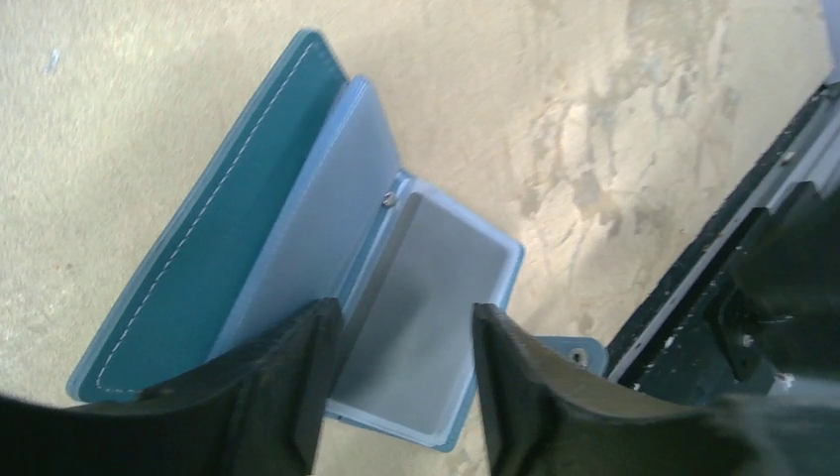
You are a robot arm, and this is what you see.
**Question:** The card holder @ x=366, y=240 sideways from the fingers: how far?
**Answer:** I'd say 0.016 m left.

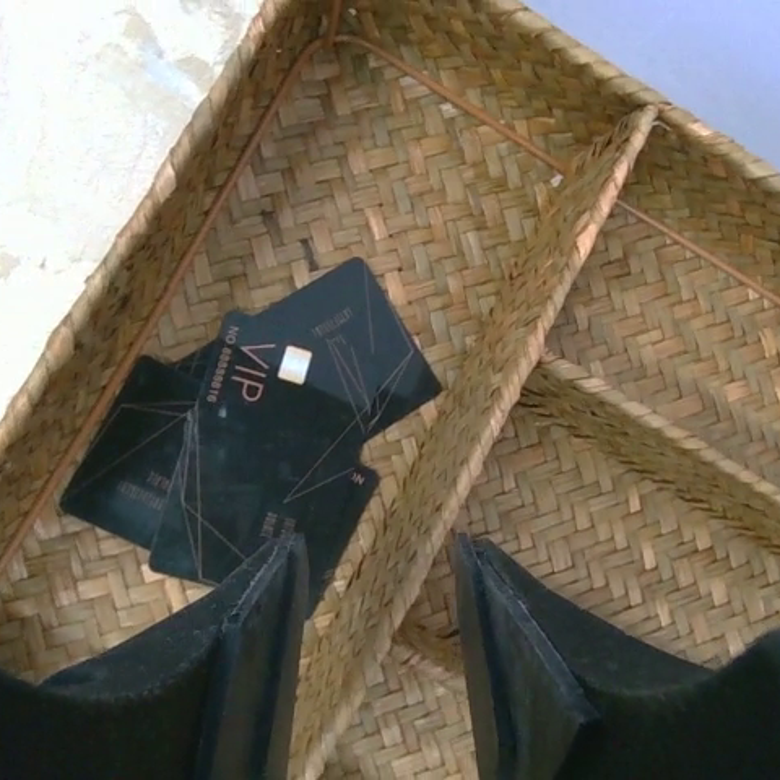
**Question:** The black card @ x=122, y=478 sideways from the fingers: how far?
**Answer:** I'd say 0.080 m left.

